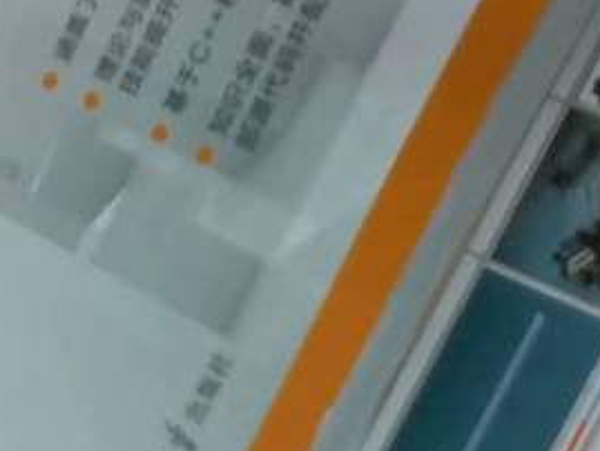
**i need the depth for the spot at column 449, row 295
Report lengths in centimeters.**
19.3 centimeters

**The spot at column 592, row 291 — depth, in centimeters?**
18.8 centimeters

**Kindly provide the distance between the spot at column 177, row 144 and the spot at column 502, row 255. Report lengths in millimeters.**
48 millimeters

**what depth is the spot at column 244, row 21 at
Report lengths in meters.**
0.190 meters

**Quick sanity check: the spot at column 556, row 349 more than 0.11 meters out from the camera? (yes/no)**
yes

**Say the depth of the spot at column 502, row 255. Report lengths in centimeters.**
19.2 centimeters

